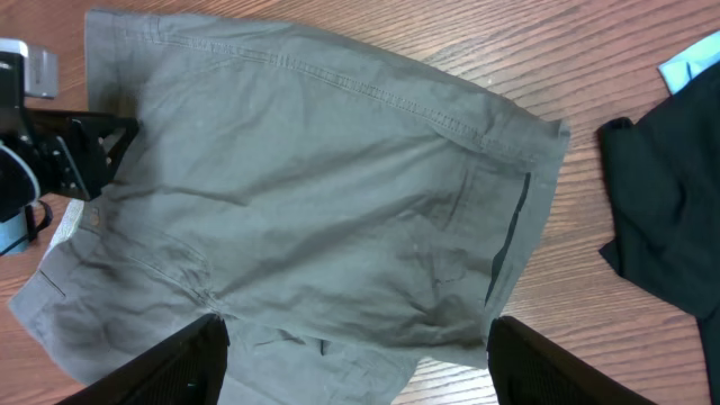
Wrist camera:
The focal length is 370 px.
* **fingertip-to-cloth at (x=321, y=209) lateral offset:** 3.9cm left
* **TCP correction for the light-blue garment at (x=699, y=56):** 27.0cm right; 5.6cm up
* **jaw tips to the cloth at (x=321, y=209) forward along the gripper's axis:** 27.4cm
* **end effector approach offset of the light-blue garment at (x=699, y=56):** 23.9cm
